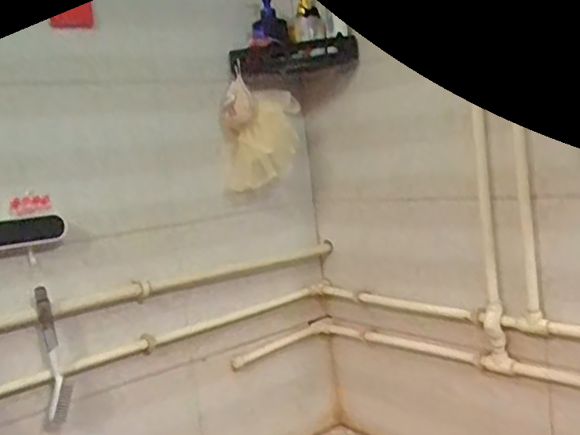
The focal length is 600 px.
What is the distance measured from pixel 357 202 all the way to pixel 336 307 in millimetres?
273

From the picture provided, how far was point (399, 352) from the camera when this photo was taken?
4.493 ft

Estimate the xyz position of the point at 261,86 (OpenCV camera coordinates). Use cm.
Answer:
(-6.6, -30.4, 140.3)

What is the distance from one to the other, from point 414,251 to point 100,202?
28.49 inches

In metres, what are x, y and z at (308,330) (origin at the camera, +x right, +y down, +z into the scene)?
(0.046, 0.281, 1.500)

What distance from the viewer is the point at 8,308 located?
41.52 inches

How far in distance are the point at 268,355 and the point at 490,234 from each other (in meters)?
0.608

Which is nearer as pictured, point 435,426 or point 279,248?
point 435,426

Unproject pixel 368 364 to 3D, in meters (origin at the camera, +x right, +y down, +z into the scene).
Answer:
(0.187, 0.352, 1.441)

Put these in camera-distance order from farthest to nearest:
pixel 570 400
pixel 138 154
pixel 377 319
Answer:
pixel 377 319, pixel 138 154, pixel 570 400

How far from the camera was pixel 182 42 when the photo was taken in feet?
4.199

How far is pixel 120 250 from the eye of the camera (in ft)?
4.152

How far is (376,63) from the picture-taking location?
136.2cm

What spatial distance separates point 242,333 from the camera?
55.13 inches

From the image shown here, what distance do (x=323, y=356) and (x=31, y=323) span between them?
71.3 centimetres

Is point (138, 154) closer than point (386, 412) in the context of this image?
Yes

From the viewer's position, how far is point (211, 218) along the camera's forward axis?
1389 millimetres

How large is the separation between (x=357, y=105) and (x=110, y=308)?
715 mm

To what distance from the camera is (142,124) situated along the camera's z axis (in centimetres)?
127.1

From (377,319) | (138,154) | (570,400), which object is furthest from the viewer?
(377,319)

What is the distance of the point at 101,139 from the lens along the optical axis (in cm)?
119.3

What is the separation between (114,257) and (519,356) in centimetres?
82.2

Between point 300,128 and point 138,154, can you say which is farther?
point 300,128
